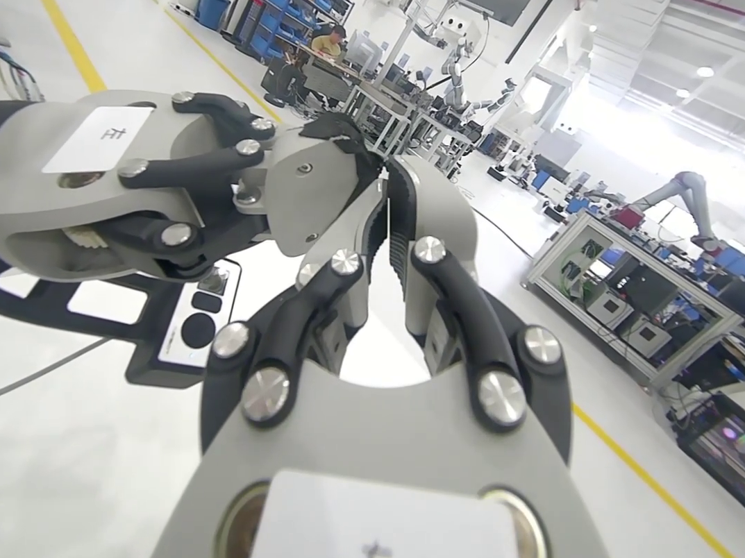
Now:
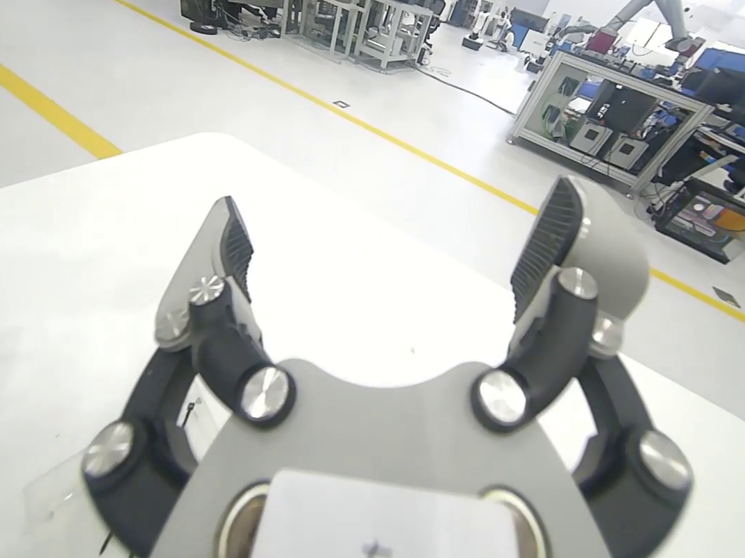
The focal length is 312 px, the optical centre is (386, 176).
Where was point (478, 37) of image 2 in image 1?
[503, 170]
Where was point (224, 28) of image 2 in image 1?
[291, 104]
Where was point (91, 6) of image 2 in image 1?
[193, 60]
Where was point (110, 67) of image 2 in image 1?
hidden
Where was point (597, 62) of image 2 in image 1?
[621, 233]
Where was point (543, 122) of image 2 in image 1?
[562, 277]
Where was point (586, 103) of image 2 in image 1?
[606, 269]
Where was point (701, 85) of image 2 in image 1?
[725, 287]
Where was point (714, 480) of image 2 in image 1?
out of view
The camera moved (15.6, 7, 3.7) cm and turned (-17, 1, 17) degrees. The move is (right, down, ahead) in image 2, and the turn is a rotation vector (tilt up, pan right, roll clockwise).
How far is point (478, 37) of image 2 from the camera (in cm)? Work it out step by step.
Match in image 1: (503, 170)
Lens distortion: small
Corrected for the turn = (503, 170) rotated by (17, -1, -17) degrees = (483, 39)
Parallax in x = 483 - 478 = 5 px, too small to triangulate
Depth by eye ≈ 628.8 cm
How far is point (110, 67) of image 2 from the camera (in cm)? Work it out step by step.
Match in image 1: hidden, so can't triangulate
Depth by eye ≈ 212.4 cm
